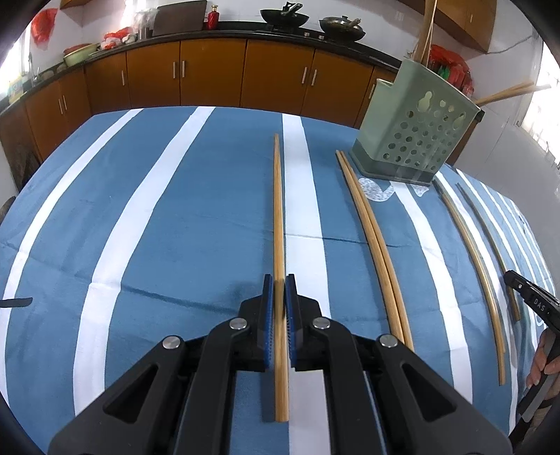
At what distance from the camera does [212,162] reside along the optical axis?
19.9cm

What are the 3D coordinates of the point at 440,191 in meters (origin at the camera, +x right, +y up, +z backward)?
(0.241, 0.054, -0.256)

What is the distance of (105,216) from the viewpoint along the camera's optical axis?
13.6 centimetres

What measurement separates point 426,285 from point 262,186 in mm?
169

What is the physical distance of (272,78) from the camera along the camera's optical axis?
1035mm

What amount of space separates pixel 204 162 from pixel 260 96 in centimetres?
117.6

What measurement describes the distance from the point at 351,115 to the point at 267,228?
138.7 centimetres

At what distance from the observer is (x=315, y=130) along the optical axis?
28.3 cm

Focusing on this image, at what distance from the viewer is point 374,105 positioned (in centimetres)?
19.5

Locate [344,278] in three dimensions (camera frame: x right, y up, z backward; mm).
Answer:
(45, -36, -143)

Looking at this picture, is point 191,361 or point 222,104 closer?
point 191,361

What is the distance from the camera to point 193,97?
3.511 ft

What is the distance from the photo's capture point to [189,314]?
110 millimetres

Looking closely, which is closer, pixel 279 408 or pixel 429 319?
pixel 279 408

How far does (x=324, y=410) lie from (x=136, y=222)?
0.179 metres

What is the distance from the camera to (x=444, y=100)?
14.6 centimetres

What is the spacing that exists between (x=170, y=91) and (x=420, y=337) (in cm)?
148.9

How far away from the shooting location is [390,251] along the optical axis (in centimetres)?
16.6

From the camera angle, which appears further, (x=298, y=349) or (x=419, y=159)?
(x=419, y=159)

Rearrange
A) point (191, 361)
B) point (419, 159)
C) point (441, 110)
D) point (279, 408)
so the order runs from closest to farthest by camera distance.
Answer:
point (191, 361), point (279, 408), point (441, 110), point (419, 159)

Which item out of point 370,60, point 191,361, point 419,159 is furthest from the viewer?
point 370,60

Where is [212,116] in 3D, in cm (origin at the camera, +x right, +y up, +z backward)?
(-9.4, 15.5, -26.5)

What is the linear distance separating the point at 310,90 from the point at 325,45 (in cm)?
31.8
